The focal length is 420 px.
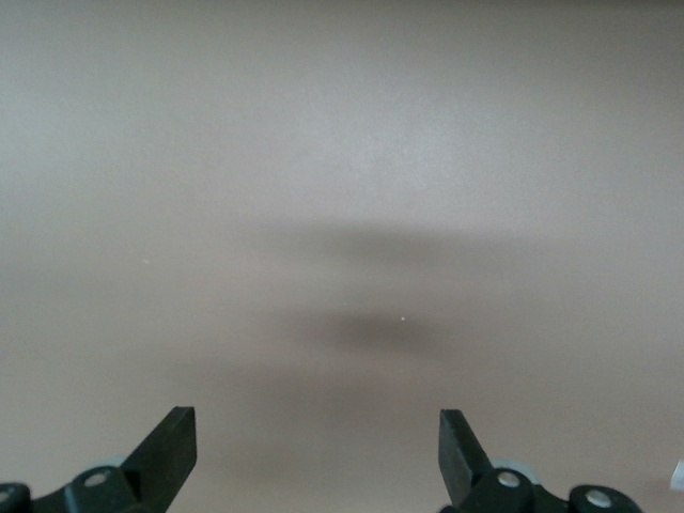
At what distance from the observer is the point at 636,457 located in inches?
16.48

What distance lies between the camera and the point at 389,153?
39.1 centimetres

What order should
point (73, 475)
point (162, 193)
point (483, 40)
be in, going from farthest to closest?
1. point (73, 475)
2. point (162, 193)
3. point (483, 40)

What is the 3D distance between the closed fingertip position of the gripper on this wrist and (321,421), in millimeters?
307

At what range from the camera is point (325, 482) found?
0.463 meters

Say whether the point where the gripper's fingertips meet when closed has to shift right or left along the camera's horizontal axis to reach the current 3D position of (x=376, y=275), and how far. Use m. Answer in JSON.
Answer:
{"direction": "right", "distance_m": 0.042}

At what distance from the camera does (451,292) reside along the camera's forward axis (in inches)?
16.09

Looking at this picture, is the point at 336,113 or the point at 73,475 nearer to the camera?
the point at 336,113

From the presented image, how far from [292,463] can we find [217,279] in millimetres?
223

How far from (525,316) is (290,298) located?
9.26 inches

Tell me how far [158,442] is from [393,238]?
0.310 metres

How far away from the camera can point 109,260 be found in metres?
0.443

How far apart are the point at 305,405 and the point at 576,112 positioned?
1.283ft

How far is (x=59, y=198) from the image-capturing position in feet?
1.432

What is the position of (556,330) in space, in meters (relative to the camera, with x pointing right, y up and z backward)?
(0.207, -0.068, -0.404)

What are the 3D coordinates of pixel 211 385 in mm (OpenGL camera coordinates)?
(-149, -137, -457)

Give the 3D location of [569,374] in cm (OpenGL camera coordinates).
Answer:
(22.3, -11.3, -41.1)

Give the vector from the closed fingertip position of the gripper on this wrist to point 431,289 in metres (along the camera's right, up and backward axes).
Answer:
(0.095, 0.035, -0.246)

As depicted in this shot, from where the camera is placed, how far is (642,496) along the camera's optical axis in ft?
1.396

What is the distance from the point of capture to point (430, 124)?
1.253 feet

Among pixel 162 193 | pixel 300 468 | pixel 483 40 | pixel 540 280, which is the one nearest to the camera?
pixel 483 40

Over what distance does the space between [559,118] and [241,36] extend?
0.302 meters

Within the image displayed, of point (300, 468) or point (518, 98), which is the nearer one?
point (518, 98)

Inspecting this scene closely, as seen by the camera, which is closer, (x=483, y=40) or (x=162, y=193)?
(x=483, y=40)

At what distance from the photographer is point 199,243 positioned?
0.428m

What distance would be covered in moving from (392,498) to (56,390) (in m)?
0.408

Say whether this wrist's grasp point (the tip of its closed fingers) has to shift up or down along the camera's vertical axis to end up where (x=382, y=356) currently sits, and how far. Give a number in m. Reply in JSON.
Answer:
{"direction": "down", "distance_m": 0.036}
